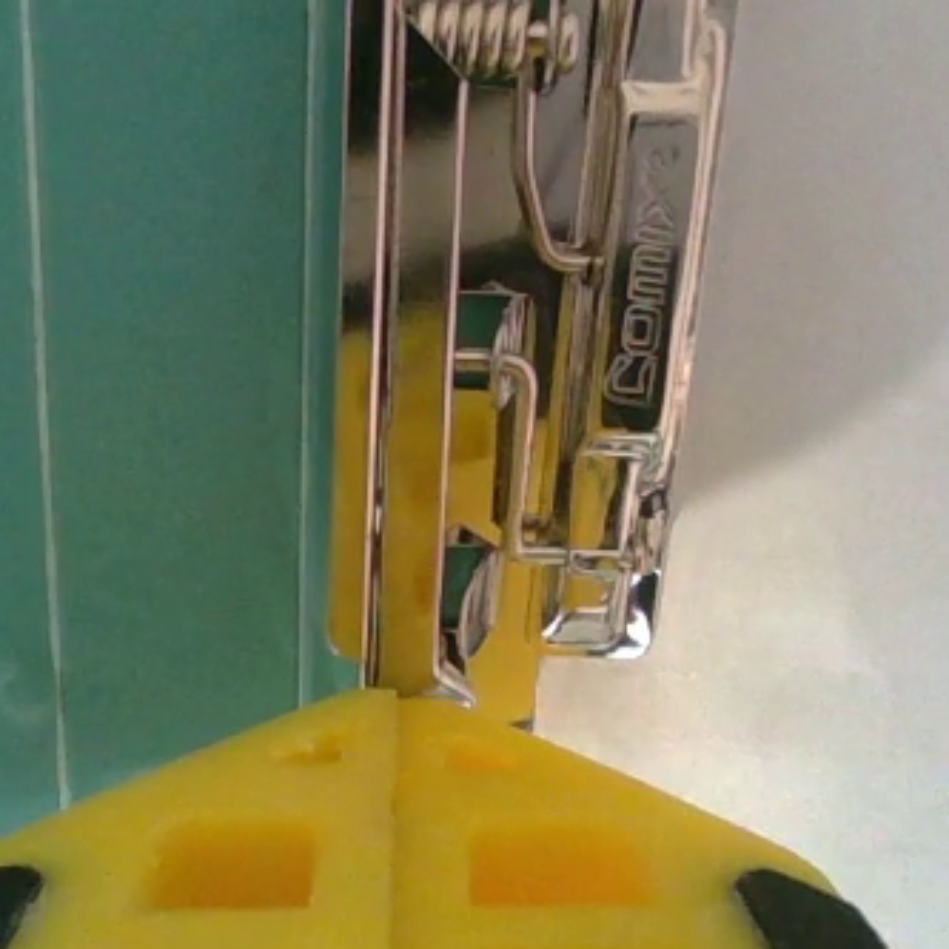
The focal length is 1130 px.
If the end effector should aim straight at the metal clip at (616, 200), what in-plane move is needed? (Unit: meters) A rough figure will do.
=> right 0.02; up 0.05
